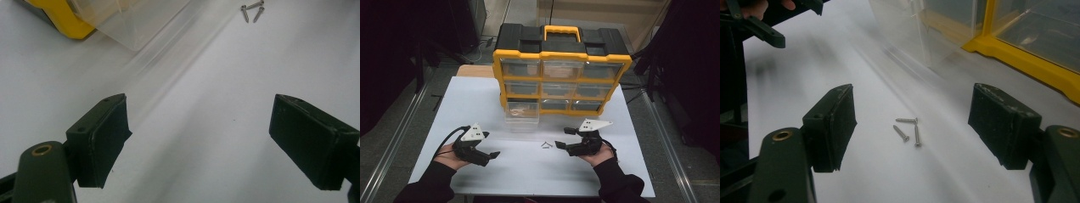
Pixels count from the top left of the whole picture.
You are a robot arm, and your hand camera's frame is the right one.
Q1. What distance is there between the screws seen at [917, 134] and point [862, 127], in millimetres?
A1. 64

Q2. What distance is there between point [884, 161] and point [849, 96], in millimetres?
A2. 102

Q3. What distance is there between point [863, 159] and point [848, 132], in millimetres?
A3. 102

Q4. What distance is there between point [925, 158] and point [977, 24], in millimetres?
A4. 159

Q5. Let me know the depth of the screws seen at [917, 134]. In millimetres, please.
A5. 185

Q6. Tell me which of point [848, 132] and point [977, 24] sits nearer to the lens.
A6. point [848, 132]

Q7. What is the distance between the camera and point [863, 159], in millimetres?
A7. 183

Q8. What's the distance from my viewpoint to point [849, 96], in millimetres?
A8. 95

